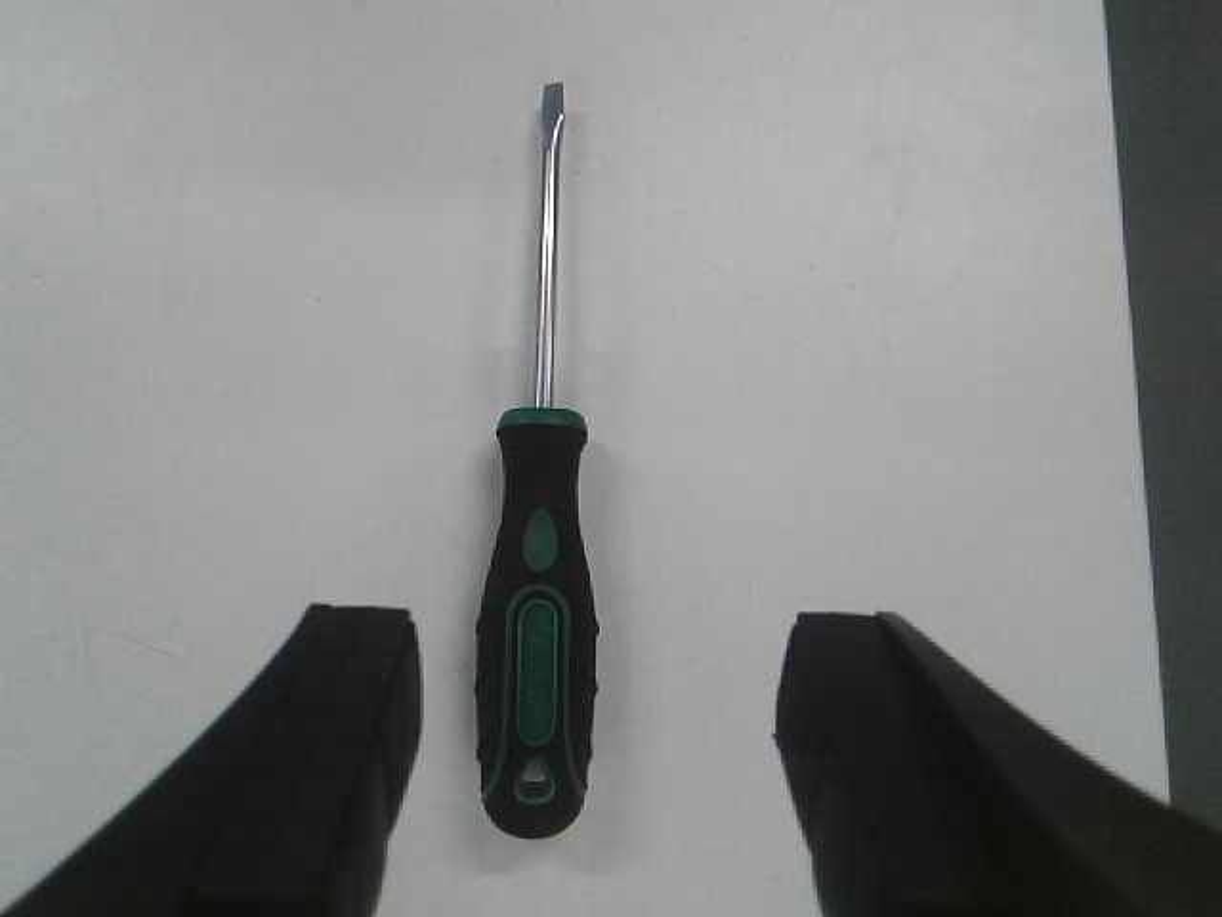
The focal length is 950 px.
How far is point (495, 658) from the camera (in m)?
0.26
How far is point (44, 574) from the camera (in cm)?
26.5
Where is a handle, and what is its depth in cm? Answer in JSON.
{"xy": [537, 629], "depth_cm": 26.2}
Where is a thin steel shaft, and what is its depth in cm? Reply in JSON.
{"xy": [554, 94], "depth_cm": 29.5}
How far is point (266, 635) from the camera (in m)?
0.27
